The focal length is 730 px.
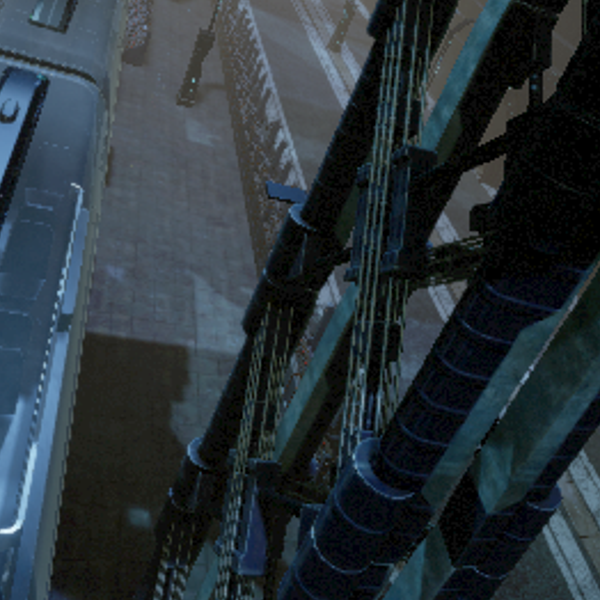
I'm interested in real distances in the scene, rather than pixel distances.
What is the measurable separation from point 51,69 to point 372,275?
27.4ft

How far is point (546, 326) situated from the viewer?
12.1 ft

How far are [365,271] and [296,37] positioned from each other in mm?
30887

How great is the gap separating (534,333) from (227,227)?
1523cm

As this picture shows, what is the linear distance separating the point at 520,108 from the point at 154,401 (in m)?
17.7

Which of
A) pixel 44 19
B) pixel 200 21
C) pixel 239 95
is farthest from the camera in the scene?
pixel 200 21

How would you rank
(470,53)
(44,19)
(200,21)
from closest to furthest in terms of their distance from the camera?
1. (470,53)
2. (44,19)
3. (200,21)

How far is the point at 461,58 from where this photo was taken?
5700mm

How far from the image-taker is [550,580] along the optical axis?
13.6m

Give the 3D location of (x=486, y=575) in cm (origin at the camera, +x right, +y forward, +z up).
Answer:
(121, 499, -169)

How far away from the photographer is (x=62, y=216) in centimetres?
1248

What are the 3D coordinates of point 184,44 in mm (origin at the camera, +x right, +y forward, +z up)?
(-4435, 27323, 9954)

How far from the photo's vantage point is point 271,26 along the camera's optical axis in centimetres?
3333

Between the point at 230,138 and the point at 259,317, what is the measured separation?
1657 cm

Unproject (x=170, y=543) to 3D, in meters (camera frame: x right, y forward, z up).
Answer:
(-1.31, 8.37, -2.43)

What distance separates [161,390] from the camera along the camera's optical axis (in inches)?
539

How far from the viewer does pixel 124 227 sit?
17.0m

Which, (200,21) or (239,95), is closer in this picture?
(239,95)

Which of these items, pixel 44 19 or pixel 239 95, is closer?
pixel 44 19

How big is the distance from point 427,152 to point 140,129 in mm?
17549

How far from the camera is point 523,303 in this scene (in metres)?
3.57

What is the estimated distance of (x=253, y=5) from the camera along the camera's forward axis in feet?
115
